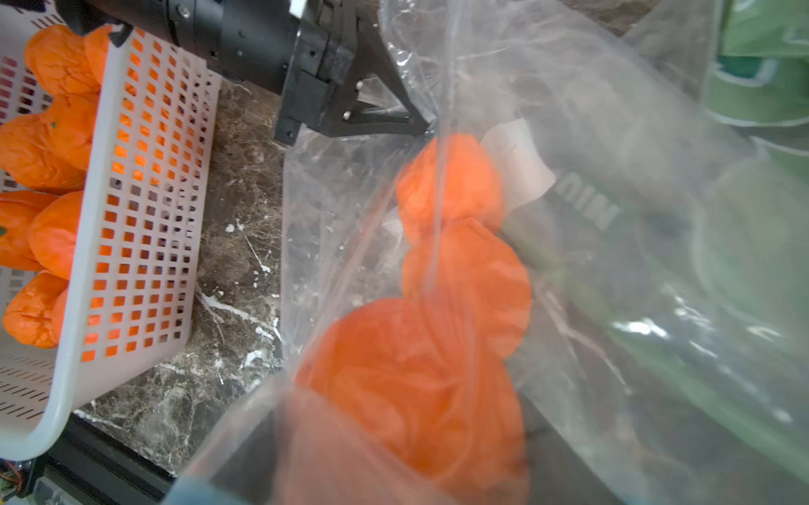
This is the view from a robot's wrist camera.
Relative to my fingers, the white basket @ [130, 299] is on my left.
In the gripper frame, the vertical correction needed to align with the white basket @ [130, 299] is 30 millimeters down.
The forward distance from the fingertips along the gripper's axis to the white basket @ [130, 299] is 101 millimeters.
